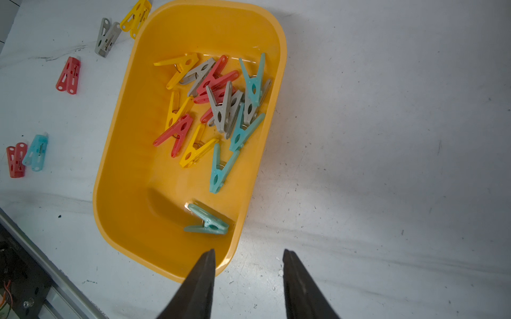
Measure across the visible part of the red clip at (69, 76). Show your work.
Actual span ~ 5.4 cm
Edge pixels: (65, 90), (75, 58)
Apparent span = sqrt((75 - 65)**2 + (90 - 58)**2) = 34 px
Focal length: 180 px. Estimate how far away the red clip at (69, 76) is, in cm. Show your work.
Depth = focal length * actual span / apparent span = 180 * 5.4 / 34 = 28.6 cm
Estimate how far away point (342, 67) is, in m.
0.204
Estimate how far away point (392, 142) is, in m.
0.187
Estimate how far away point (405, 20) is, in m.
0.193
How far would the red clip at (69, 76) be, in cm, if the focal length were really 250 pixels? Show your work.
Depth = focal length * actual span / apparent span = 250 * 5.4 / 34 = 39.7 cm
